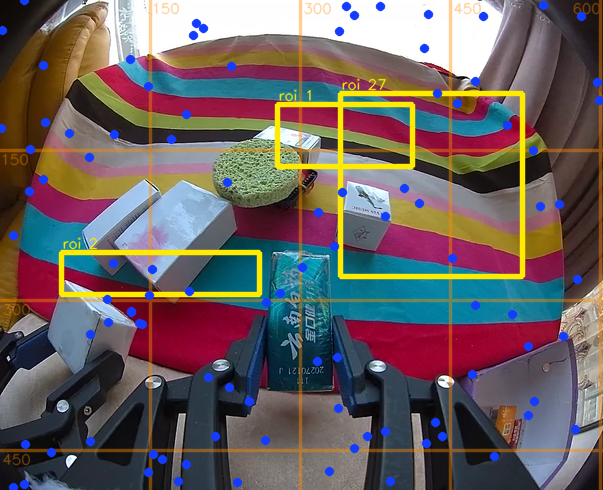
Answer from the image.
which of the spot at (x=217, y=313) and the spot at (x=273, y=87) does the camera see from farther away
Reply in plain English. The spot at (x=273, y=87) is further.
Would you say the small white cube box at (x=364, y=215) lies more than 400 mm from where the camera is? no
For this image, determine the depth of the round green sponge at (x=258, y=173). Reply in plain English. Roughly 179 mm.
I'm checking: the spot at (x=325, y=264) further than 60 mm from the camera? yes
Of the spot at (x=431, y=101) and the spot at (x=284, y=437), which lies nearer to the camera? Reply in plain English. The spot at (x=284, y=437) is closest.
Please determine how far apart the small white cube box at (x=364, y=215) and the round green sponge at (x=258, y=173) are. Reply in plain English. About 91 mm.
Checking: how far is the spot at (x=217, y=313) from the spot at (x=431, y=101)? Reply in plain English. 582 mm
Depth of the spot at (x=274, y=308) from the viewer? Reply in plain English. It's about 106 mm away.
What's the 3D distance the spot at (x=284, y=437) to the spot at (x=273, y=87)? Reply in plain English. Straight line: 511 mm.
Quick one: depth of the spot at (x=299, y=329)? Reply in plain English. I'd say 100 mm.
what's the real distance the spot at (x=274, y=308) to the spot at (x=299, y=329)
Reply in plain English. I'd say 15 mm.
